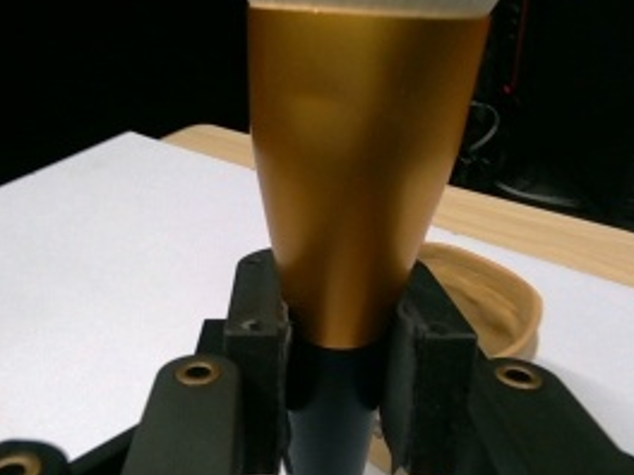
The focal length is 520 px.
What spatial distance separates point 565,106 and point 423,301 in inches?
61.15

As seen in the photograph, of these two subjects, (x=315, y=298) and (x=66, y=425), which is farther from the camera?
(x=66, y=425)

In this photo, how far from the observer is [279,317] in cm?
7.6

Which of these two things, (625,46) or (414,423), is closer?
(414,423)

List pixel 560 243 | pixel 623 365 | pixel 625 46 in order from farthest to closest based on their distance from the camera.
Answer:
pixel 625 46, pixel 560 243, pixel 623 365

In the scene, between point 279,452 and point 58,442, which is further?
point 58,442

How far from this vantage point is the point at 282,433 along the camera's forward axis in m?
0.07

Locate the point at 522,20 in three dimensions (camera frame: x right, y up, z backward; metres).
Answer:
(0.578, 0.616, -1.540)

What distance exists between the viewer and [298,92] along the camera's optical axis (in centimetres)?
5.9

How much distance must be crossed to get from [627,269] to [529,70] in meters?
1.37

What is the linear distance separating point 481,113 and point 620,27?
42.6 cm

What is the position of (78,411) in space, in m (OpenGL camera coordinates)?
(-0.123, -0.089, -0.256)

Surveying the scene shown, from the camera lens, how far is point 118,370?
27.8 centimetres

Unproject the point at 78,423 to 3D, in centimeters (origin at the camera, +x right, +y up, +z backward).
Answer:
(-12.0, -9.3, -25.0)

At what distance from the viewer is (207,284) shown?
33.9cm

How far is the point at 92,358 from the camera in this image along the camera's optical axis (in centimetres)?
28.8

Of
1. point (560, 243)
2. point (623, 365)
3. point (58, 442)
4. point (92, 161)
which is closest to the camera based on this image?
point (58, 442)

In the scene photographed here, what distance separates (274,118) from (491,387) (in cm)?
4.3

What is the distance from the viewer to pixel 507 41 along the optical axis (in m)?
1.59

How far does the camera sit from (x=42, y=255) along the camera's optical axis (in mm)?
382

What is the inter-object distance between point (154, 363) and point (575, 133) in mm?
1433

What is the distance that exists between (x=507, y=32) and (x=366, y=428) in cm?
171.0

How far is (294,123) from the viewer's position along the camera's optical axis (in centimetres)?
6.2
